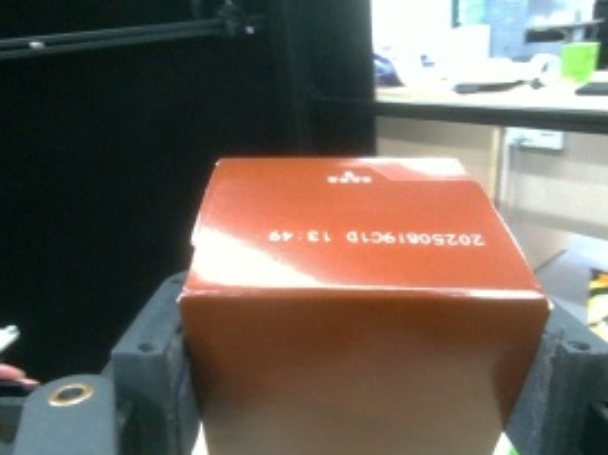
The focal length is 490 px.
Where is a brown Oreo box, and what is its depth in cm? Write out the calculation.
Location: (366, 306)
Endpoints: (188, 346), (535, 346)
Size in the image = 535 - 188 = 347 px
Physical size ≈ 5.2 cm
Depth = focal length * physical size / size in the image = 490 * 5.2 / 347 = 7.3 cm
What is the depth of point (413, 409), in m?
0.079
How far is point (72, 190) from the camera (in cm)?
121.8
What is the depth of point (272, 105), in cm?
152.8
